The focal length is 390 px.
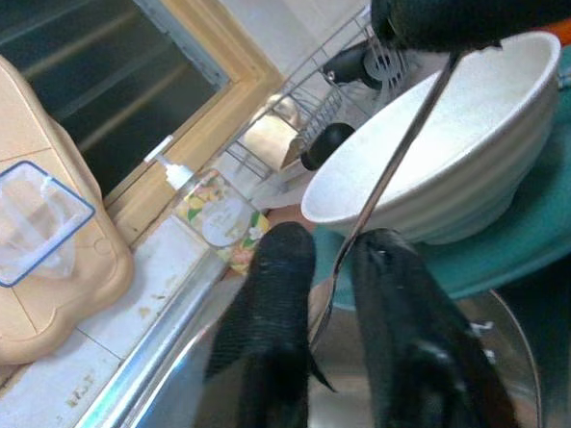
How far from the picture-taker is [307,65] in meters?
0.838

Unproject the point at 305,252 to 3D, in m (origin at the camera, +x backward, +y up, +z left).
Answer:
(-0.087, -0.009, -0.005)

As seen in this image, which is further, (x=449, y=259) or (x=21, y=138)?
(x=21, y=138)

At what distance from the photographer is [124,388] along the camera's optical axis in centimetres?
45.4

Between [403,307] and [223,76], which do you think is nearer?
[403,307]

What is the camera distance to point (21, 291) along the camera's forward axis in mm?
438

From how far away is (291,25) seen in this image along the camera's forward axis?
843mm

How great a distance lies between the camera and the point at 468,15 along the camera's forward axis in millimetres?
62

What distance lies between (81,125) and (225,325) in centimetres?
64.8

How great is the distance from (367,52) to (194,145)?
303mm

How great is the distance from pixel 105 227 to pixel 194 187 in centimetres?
13.8

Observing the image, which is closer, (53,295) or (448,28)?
(448,28)

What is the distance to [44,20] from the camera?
0.632 metres

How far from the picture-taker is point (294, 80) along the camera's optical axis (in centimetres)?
80.6

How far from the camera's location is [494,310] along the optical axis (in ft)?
0.603

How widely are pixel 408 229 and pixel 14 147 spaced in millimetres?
506

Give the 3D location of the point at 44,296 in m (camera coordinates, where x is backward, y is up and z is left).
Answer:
(-0.447, -0.094, 0.272)
